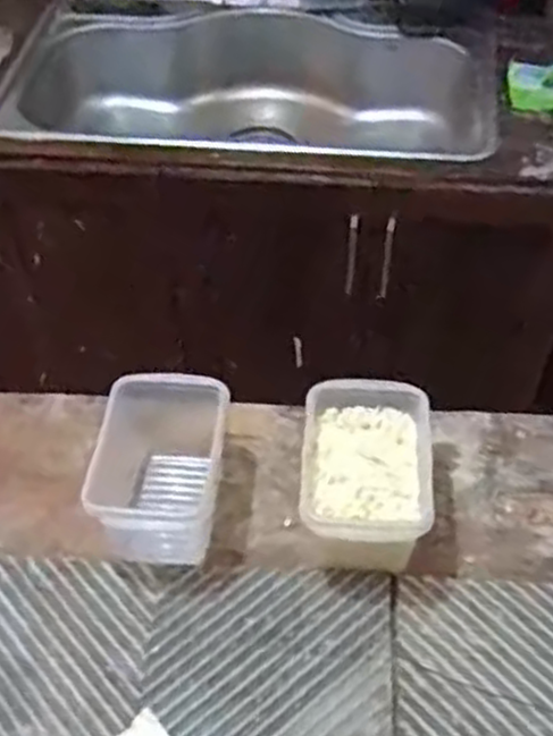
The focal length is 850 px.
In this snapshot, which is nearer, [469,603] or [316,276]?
[469,603]

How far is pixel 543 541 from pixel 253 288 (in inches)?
31.07

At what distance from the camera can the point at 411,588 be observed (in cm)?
70.9

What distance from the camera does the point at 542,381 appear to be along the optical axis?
1.428 meters

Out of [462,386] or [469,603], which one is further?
[462,386]

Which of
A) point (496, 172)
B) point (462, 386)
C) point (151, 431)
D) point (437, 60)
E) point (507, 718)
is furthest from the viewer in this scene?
point (437, 60)

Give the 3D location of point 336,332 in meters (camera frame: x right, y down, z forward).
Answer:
(0.101, -0.057, 1.442)

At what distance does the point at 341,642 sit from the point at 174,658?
137 millimetres

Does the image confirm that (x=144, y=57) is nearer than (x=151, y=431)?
No

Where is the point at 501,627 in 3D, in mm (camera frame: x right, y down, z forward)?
(184, 212, 679)

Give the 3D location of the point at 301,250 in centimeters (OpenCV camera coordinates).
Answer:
(4.0, -18.8, 139.6)

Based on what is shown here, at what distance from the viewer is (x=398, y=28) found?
1605 mm

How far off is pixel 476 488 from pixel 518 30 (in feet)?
3.419

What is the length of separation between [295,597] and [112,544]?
0.171 meters

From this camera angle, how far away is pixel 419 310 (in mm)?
1410

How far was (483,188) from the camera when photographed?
4.309 feet

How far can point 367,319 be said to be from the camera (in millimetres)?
1428

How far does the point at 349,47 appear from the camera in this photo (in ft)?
5.364

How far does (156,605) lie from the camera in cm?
70.7

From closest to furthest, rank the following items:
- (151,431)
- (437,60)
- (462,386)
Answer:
(151,431) < (462,386) < (437,60)

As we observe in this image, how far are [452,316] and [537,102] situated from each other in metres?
0.362

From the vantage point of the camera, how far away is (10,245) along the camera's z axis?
1446 mm

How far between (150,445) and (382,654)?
304 mm
